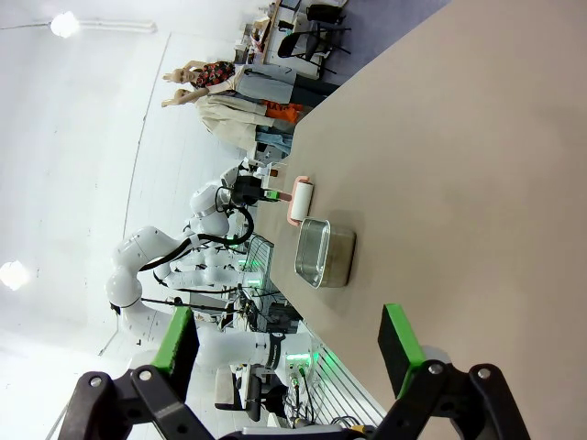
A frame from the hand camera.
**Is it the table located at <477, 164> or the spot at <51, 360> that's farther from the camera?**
The spot at <51, 360> lies farther out.

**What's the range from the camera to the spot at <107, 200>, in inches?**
Around 155.6 in.

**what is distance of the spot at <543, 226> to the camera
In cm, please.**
23.0 cm, roughly.

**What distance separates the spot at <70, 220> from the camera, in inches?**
Looks like 149.5 in.

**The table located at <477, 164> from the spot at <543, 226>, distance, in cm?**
Straight line: 11.6 cm.

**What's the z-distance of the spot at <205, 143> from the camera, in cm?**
I'd estimate 427.1 cm.

